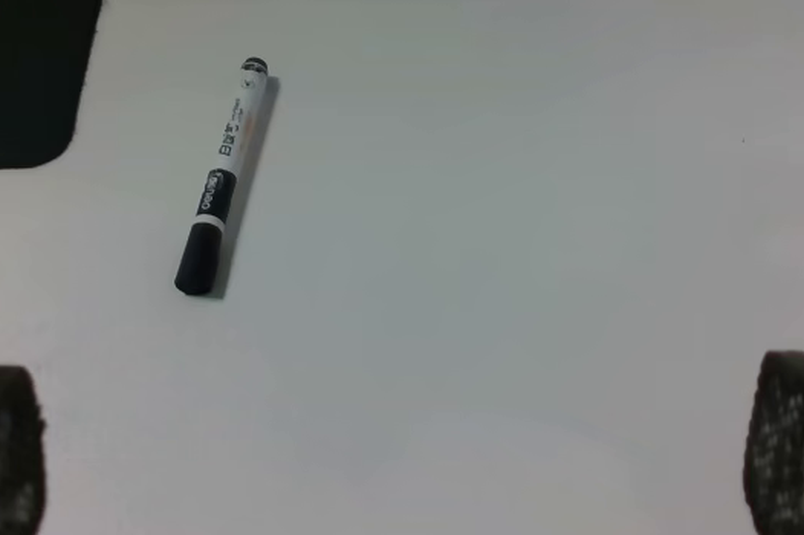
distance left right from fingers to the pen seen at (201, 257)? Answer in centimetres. 7.5 centimetres to the left
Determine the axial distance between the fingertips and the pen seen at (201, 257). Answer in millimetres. 275 millimetres
